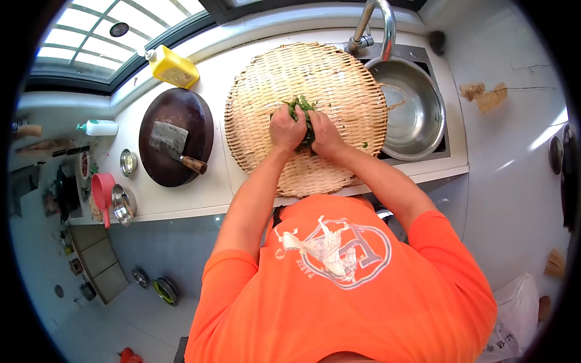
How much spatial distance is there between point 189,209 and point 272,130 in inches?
16.98

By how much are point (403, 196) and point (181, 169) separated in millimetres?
636

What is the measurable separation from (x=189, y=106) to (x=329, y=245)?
0.590 metres

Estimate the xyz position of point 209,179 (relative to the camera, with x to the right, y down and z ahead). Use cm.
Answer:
(-28.9, -1.9, 60.1)

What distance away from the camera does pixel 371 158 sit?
41.2 cm

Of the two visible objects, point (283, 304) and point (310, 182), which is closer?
point (283, 304)

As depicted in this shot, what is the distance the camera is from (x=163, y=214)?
639 mm

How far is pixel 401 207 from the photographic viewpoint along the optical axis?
0.334m

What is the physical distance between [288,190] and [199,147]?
1.045ft

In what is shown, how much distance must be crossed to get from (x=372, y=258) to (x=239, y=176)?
0.485 meters

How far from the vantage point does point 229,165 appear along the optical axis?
0.594 meters

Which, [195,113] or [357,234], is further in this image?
[195,113]

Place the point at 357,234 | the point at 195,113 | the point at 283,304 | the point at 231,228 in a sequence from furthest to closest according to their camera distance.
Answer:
the point at 195,113 → the point at 231,228 → the point at 357,234 → the point at 283,304

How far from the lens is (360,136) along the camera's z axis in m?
0.525

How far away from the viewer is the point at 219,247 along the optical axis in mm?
305

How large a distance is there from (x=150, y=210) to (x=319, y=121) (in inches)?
30.44

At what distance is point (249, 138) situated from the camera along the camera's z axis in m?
0.562

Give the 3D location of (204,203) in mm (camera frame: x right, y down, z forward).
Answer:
(-315, 67, 608)

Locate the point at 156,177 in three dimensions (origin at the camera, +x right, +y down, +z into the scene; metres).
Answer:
(-0.523, -0.030, 0.573)

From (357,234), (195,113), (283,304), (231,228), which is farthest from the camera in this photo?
(195,113)

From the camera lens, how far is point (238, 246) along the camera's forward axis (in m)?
0.305

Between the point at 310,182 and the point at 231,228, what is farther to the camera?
the point at 310,182

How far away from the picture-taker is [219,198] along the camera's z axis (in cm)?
60.2
